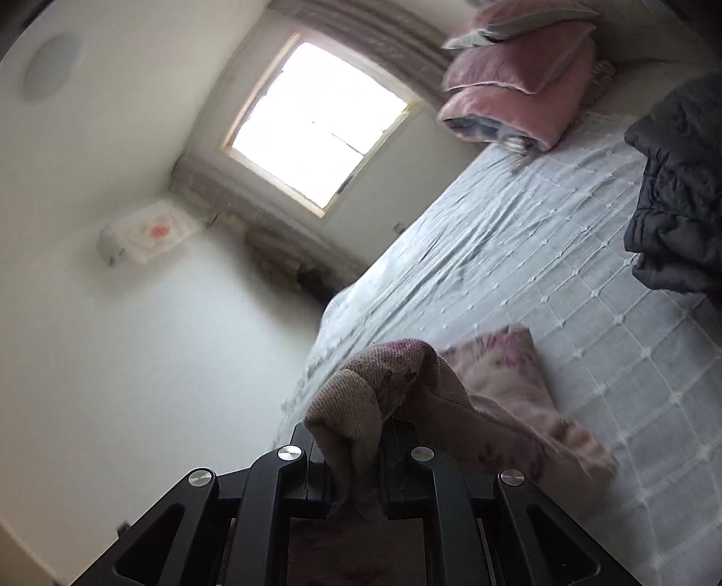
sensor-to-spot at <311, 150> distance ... 235 centimeters
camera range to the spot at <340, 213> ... 254 centimeters
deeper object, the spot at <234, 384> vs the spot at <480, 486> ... The spot at <234, 384>
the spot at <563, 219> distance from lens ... 48 centimeters
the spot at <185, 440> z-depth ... 139 centimeters
